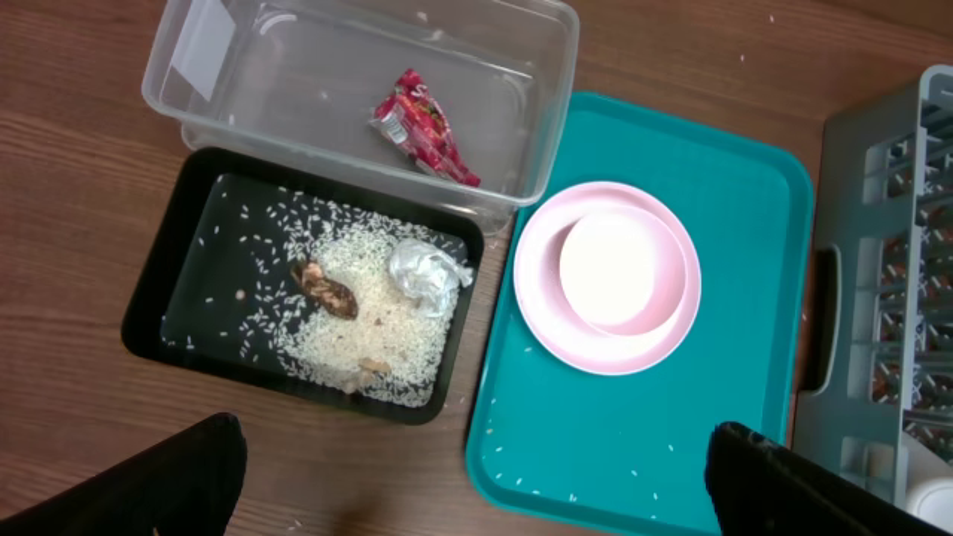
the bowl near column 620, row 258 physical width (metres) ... 0.120
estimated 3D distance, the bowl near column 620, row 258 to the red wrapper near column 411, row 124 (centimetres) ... 23.8
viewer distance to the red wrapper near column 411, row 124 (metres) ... 0.456
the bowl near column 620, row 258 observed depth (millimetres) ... 474
